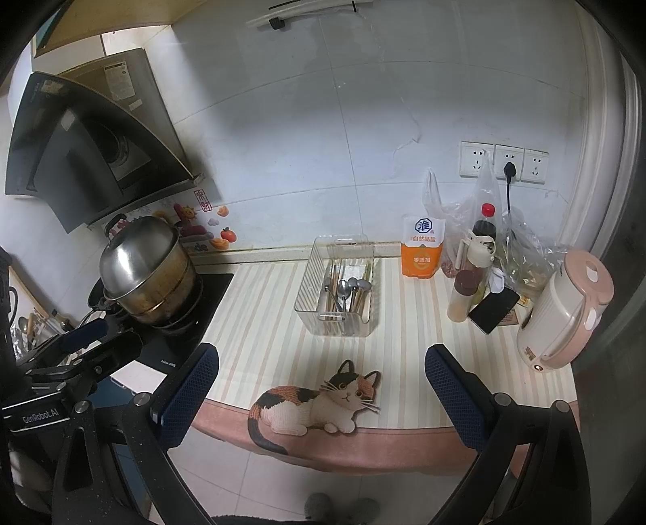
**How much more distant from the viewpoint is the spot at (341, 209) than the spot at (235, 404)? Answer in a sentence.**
From the viewpoint, the spot at (341, 209) is farther than the spot at (235, 404) by approximately 14.5 cm.

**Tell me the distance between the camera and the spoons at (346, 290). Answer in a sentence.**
Measured from the camera, the spoons at (346, 290) are 68.6 cm away.

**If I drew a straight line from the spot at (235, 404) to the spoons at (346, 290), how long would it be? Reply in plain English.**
Straight-line distance, the spot at (235, 404) to the spoons at (346, 290): 42.3 cm.

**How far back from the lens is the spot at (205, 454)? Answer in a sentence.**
The distance between the lens and the spot at (205, 454) is 105.5 cm.

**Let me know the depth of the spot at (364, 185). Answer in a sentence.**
The spot at (364, 185) is at a depth of 60.9 cm.

